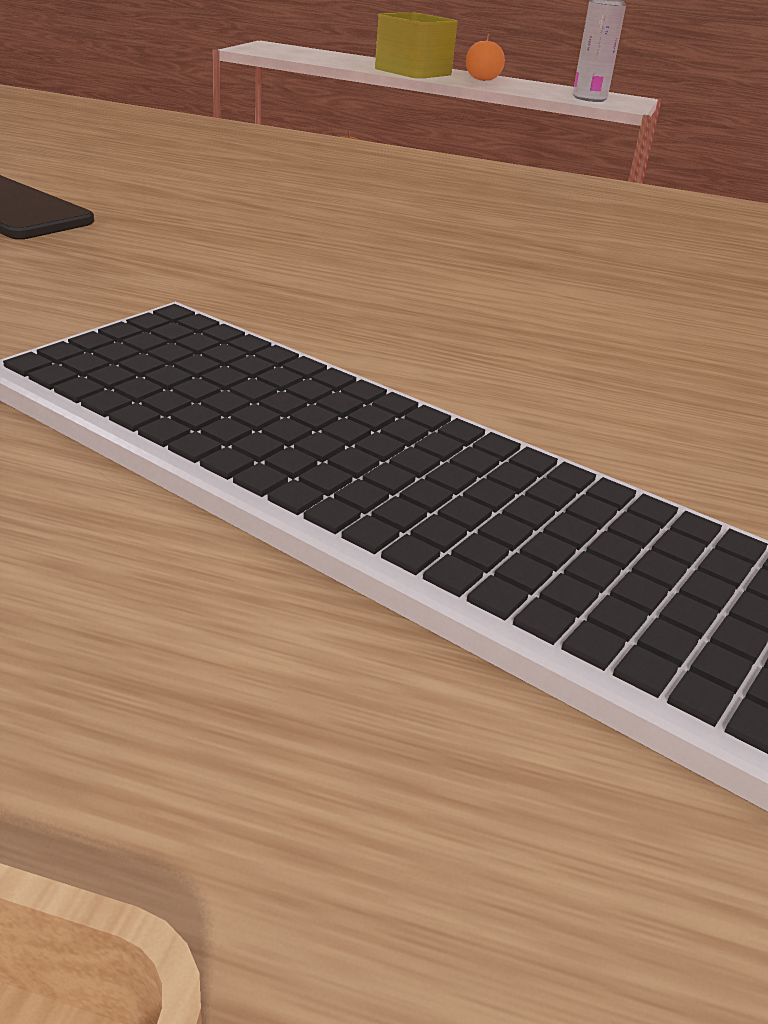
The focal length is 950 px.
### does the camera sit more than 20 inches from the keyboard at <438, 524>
No

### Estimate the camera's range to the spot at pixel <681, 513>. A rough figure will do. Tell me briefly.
Around 16 inches.

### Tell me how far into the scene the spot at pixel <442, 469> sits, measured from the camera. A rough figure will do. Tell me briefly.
Somewhere near 16 inches.

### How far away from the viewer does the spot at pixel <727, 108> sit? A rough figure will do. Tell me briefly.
Close to 111 inches.

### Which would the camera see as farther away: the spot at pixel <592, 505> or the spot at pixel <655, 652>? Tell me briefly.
I think the spot at pixel <592, 505>.

